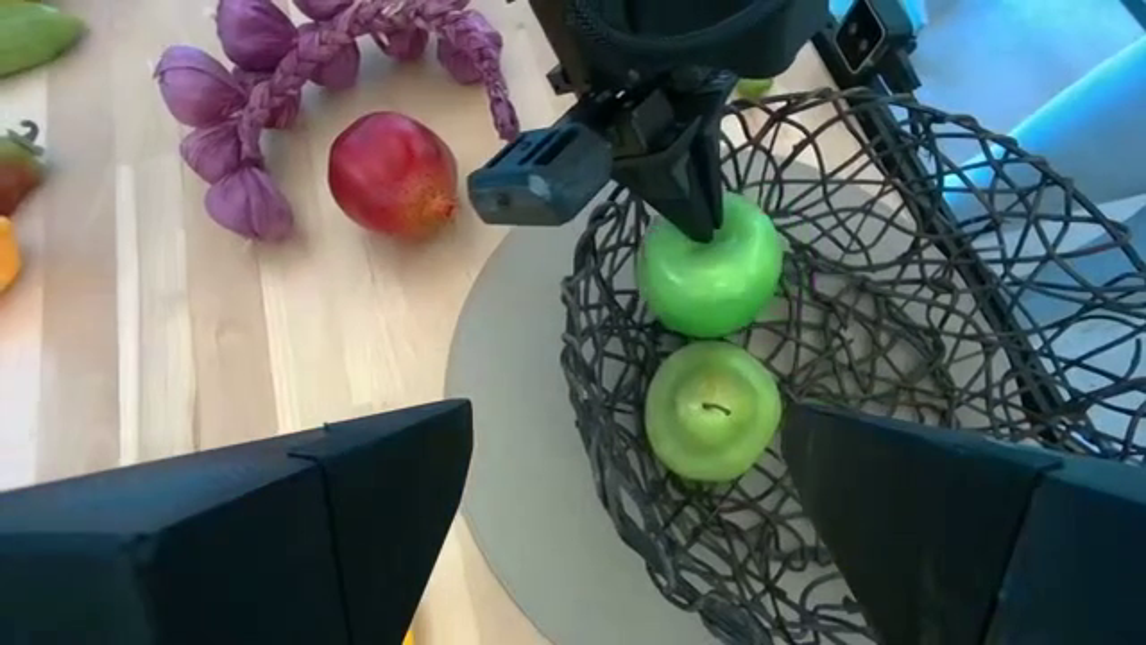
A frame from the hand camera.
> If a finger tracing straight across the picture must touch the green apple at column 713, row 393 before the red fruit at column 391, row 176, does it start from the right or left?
Right
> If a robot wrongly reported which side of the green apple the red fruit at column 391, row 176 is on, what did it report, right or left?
Right
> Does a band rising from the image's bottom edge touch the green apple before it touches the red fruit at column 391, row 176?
Yes
